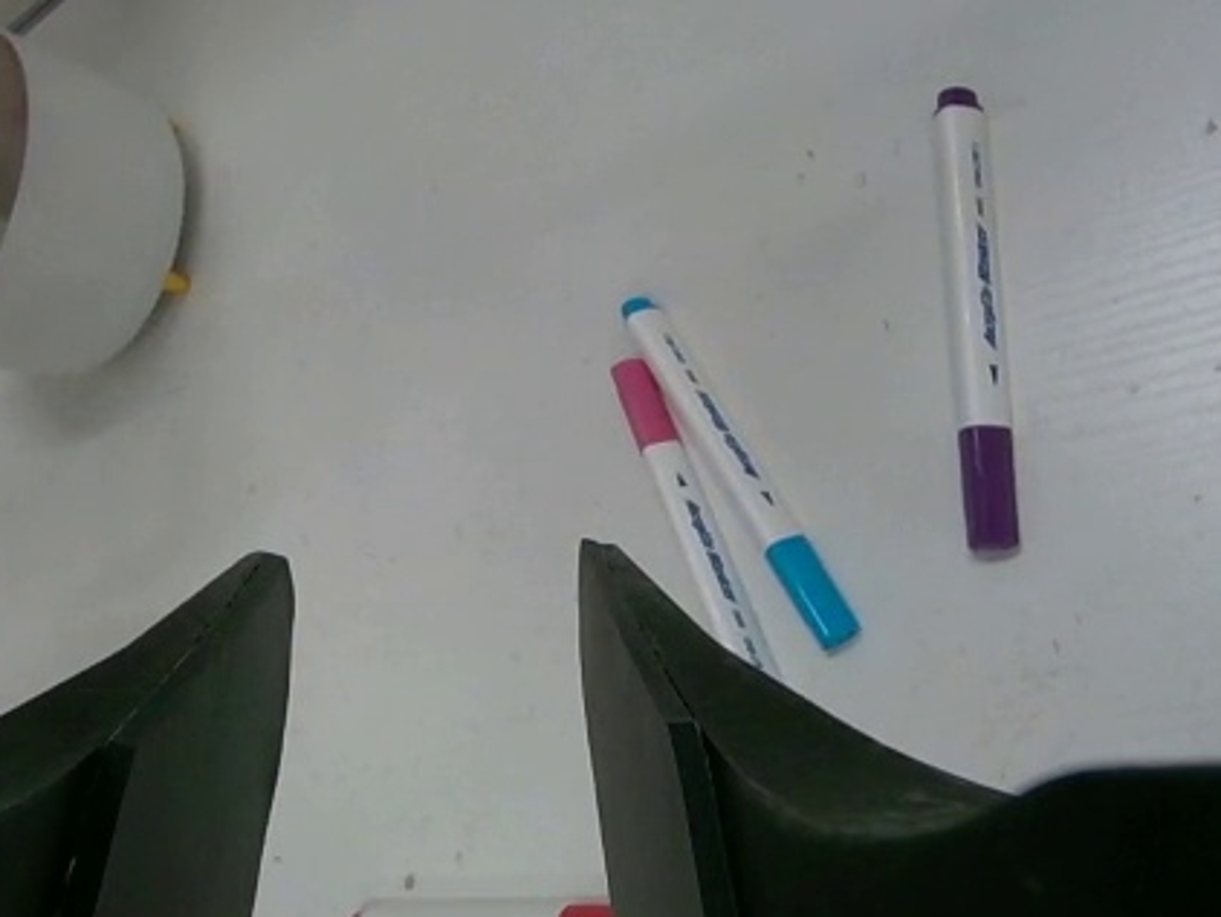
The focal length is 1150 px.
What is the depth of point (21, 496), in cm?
61.2
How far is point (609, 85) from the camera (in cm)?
39.3
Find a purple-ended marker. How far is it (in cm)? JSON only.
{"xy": [962, 128], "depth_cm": 30.5}
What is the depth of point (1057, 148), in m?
0.292
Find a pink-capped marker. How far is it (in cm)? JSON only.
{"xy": [652, 423], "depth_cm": 35.2}
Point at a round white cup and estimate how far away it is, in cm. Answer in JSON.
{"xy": [27, 250], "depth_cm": 47.2}
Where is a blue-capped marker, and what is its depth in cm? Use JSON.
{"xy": [794, 559], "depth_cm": 31.4}
